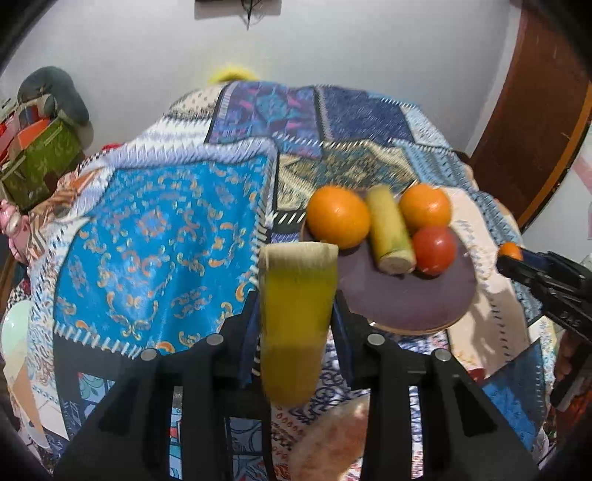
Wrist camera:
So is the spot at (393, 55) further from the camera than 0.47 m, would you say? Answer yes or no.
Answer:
Yes.
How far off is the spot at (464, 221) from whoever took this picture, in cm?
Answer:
26.8 cm or so.
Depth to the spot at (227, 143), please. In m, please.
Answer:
Approximately 0.307 m.
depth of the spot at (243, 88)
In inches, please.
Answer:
About 15.2 in from the camera.
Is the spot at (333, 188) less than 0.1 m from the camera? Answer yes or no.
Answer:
No.
